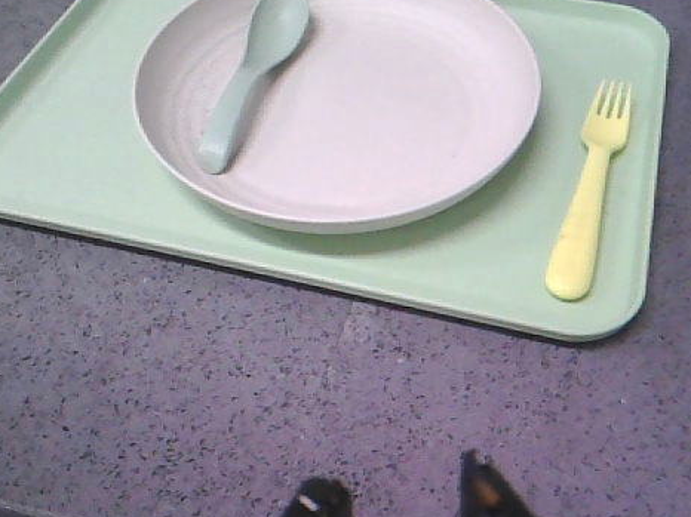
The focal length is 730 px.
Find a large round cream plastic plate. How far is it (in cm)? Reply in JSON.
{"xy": [404, 101], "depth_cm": 43.7}
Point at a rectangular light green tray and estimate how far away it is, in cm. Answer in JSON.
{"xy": [55, 156], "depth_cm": 41.2}
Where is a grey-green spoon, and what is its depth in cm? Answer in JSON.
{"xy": [292, 18], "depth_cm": 46.9}
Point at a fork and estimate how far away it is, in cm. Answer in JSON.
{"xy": [568, 274], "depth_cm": 35.5}
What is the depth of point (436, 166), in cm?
40.8
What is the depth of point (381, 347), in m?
0.344
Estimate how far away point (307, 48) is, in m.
0.466
